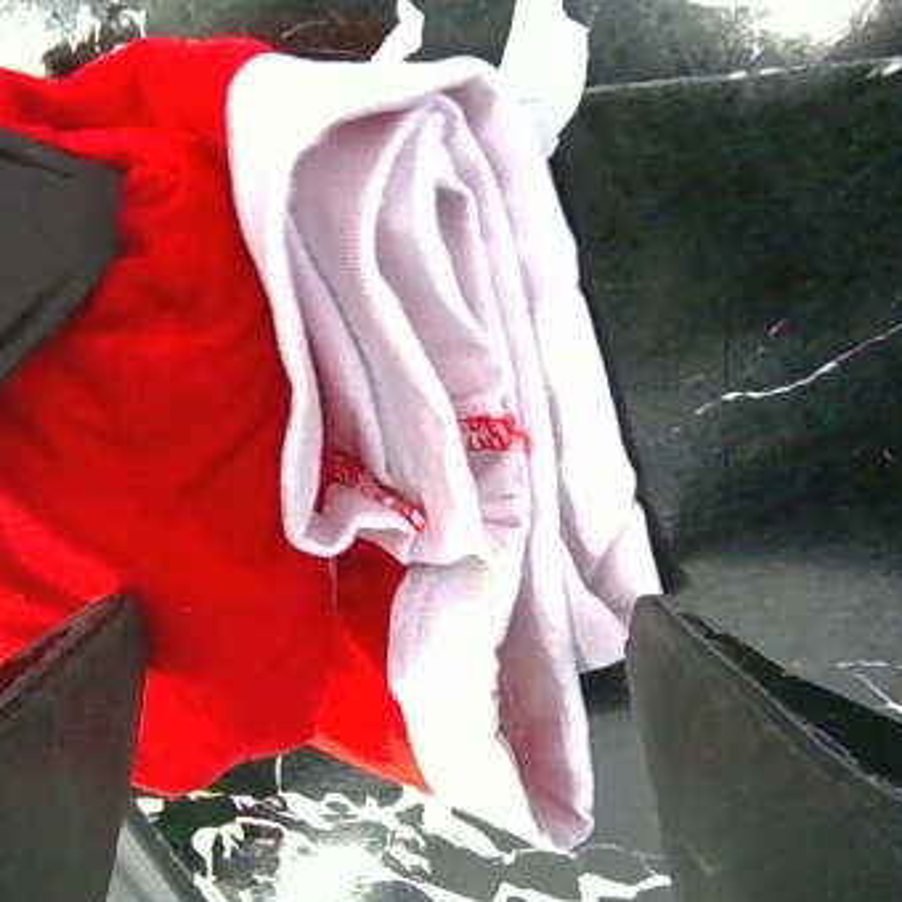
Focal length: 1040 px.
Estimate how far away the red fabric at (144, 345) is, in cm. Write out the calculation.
Actual size ≈ 10.8 cm
Endpoints: (113, 57), (192, 788)
Apparent size = √((192 - 113)² + (788 - 57)²) = 735 px
Distance from the camera = focal length · actual size / apparent size = 1040 · 10.8 / 735 = 15.3 cm
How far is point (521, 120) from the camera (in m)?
0.133
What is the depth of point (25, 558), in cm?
14.8
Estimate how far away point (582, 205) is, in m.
0.139
